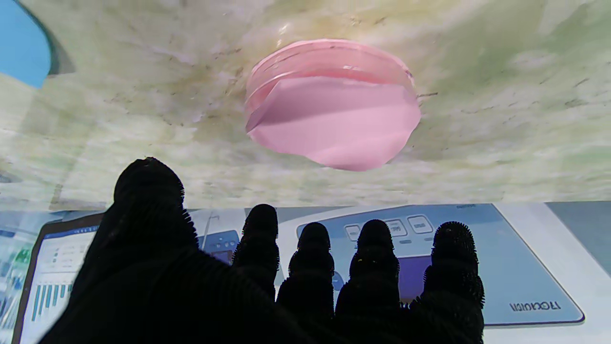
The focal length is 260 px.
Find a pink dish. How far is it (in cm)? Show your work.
Position in the image: (334, 111)
Edges: (248, 78), (416, 125)
Span in the image = sqrt((416 - 248)^2 + (125 - 78)^2) = 174 px
True span: about 8.7 cm
Distance = focal length * true span / span in the image = 260 * 8.7 / 174 = 13.0 cm
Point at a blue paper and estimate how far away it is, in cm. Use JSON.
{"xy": [24, 42], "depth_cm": 10.9}
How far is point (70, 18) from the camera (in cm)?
10.0
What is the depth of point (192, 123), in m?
0.177
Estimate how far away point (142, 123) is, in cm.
17.9
